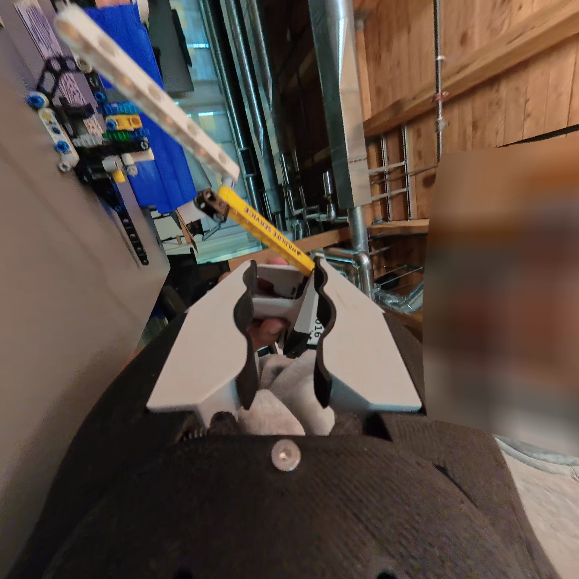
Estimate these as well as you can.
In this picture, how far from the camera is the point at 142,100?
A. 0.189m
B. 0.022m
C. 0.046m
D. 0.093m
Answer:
D
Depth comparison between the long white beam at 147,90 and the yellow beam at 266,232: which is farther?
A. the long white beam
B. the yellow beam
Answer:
B
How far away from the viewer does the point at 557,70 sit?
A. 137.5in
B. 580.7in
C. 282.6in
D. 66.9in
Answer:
D
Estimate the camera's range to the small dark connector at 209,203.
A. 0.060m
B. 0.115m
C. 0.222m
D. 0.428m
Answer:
B
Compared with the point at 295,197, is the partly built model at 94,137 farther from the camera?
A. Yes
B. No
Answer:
B
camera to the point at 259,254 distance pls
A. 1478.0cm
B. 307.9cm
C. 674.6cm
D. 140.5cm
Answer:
B
